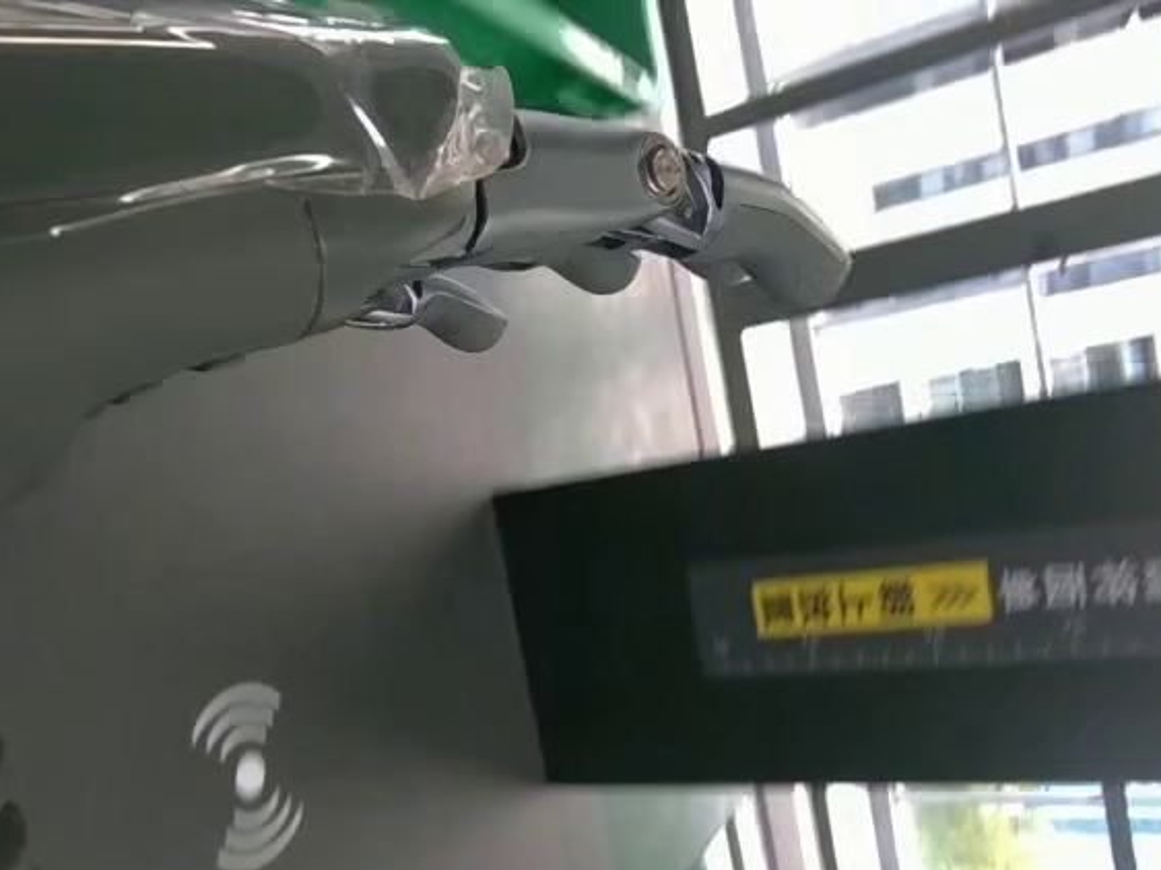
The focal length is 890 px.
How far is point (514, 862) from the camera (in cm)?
42.3
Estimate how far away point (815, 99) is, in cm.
313.9
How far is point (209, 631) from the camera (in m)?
0.283
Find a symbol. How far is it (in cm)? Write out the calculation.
Location: (234, 722)
Endpoints: (229, 688), (265, 863)
Size in the image = sqrt((265 - 229)^2 + (863 - 688)^2) = 179 px
Actual size: about 6.0 cm
Depth = focal length * actual size / size in the image = 890 * 6.0 / 179 = 29.8 cm
